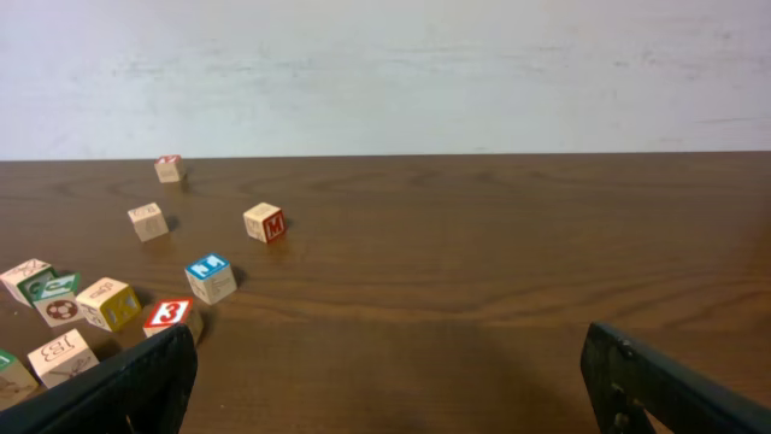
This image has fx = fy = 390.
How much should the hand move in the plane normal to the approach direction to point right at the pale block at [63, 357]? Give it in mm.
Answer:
219 millimeters to the left and 128 millimeters down
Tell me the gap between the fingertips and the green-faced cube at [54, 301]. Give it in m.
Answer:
0.361 meters
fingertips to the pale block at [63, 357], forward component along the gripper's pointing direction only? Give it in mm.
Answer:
128 millimeters
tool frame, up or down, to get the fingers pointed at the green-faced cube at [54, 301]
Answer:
down
